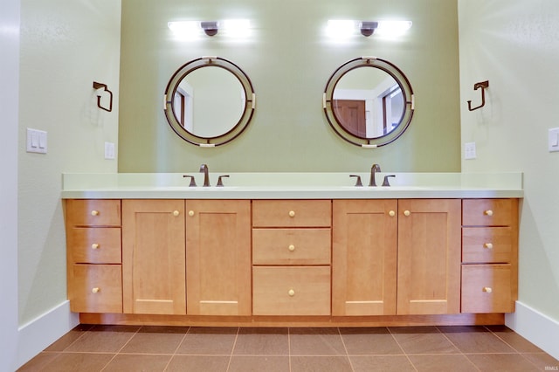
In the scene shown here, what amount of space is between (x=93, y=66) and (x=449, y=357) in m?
2.65

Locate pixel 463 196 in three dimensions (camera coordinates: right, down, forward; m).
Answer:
(1.02, 0.06, 1.50)

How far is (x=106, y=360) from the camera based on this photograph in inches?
51.4

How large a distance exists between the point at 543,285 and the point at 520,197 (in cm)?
47

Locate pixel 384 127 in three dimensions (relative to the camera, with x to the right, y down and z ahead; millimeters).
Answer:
(784, -433, 2008)

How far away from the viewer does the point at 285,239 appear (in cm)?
150

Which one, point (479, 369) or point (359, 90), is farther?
point (359, 90)

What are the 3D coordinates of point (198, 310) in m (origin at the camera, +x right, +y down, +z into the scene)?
(-0.45, 0.70, 1.51)

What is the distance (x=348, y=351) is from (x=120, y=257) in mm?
1321

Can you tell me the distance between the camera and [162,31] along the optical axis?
79.0 inches

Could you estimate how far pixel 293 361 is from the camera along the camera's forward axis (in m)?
1.30

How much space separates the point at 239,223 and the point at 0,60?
130 cm

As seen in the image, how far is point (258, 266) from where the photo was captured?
1.50 metres

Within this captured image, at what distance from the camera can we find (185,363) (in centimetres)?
128

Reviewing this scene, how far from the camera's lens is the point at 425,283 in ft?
4.93

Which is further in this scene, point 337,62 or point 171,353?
point 337,62

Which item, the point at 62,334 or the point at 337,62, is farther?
the point at 337,62

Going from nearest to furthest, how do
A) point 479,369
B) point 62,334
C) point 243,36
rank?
point 479,369, point 62,334, point 243,36

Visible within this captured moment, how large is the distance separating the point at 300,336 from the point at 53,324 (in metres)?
1.32

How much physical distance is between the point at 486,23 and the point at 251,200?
6.28ft

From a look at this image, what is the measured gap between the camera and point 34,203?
1.35 meters

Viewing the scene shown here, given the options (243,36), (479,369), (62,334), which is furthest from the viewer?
(243,36)

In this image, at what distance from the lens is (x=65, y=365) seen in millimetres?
1271
